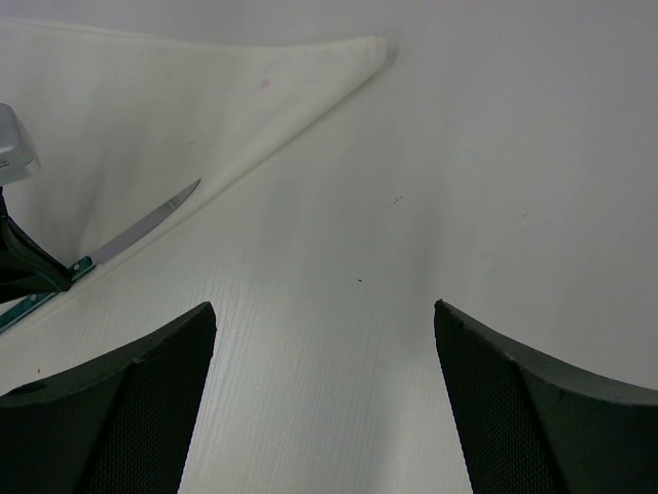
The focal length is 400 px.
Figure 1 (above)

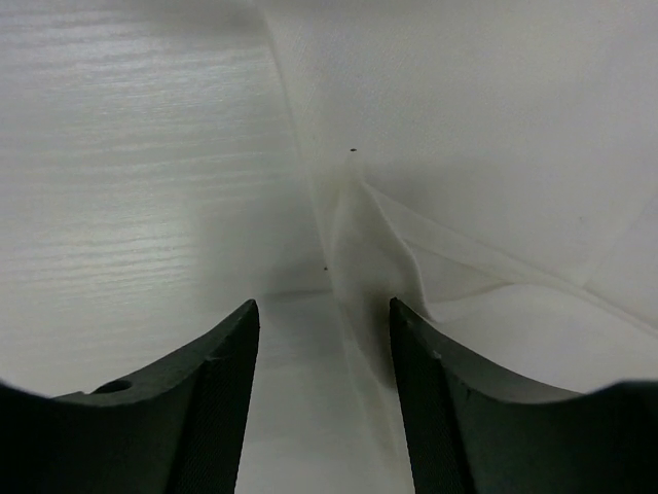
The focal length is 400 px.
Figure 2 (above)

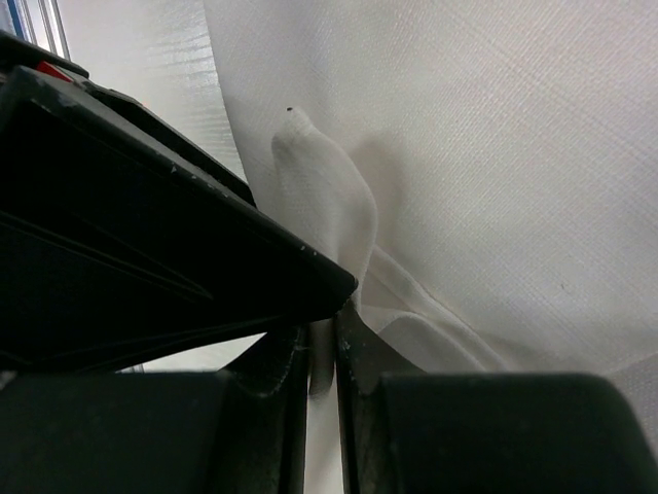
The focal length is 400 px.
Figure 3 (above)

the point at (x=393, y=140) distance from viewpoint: 122 mm
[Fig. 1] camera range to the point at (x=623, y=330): 308 mm
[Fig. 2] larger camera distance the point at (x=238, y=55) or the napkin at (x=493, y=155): the napkin at (x=493, y=155)
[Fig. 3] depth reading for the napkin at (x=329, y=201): 139 mm
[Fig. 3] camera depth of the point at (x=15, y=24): 275 mm
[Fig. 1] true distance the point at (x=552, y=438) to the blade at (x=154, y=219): 351 mm
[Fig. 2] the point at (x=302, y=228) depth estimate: 149 mm
